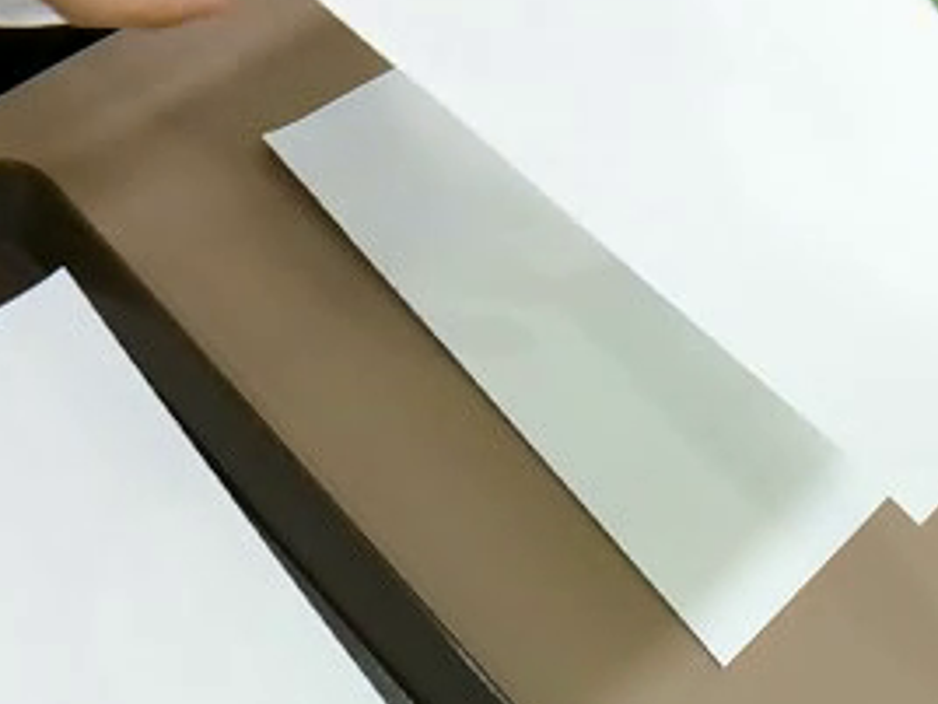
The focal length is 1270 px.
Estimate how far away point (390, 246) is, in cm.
52.4
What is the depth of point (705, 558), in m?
0.513
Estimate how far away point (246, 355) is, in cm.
49.1
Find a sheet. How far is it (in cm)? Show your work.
Location: (698, 471)
Opposite edges: (333, 105), (806, 578)
Span in pixels = √((806 − 333)² + (578 − 105)²) = 669 px
True span ≈ 29.3 cm
Depth = focal length × true span / span in pixels = 1270 × 29.3 / 669 = 55.6 cm
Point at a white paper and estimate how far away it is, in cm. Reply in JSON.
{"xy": [5, 688], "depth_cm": 42.1}
